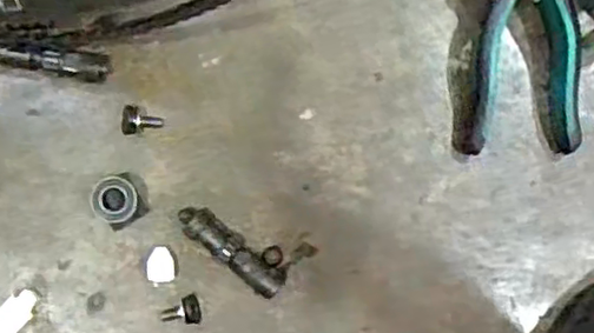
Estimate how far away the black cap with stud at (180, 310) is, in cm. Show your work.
Edge pixels: (159, 313), (202, 313)
Physical span ≈ 3.0 cm
Span in pixels = 202 - 159 = 43 px
Focal length ≈ 750 px
Distance = focal length × physical span / span in pixels = 750 × 3.0 / 43 = 52.3 cm
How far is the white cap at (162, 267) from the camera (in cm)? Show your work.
Edge pixels: (161, 245), (161, 283)
Physical span ≈ 2.6 cm
Span in pixels = 283 - 245 = 38 px
Distance = focal length × physical span / span in pixels = 750 × 2.6 / 38 = 51.3 cm
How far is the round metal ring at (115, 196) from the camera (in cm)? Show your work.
Edge pixels: (115, 174), (115, 224)
Physical span ≈ 3.5 cm
Span in pixels = 224 - 174 = 50 px
Distance = focal length × physical span / span in pixels = 750 × 3.5 / 50 = 52.5 cm
